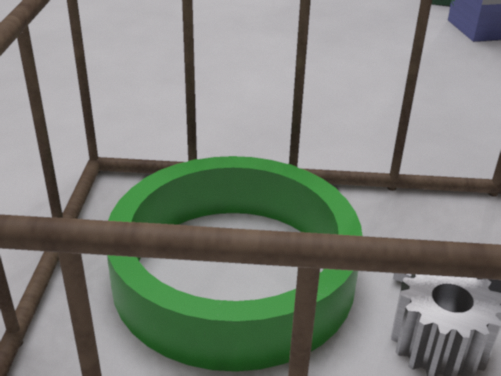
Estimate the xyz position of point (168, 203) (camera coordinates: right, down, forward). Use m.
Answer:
(-0.033, 0.006, 0.267)

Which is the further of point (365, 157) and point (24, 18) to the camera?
point (365, 157)

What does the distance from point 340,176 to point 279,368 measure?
108 mm

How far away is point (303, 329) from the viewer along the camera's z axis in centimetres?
13.1

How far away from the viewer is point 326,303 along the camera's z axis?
21.4cm

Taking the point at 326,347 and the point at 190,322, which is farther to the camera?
the point at 326,347

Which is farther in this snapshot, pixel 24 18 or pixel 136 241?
pixel 24 18

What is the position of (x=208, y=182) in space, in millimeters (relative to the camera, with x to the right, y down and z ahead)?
(-17, -2, 273)

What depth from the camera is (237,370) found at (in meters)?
0.216

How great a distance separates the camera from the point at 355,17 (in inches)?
18.68

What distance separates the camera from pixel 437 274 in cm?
12.0

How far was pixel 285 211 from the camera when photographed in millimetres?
276

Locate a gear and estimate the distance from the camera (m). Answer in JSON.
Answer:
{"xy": [444, 330], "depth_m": 0.204}

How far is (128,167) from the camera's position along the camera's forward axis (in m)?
0.302

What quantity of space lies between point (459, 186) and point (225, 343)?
0.144m

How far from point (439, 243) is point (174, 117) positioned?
248 millimetres

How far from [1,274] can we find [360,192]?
16.2 centimetres

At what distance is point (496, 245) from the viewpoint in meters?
0.120
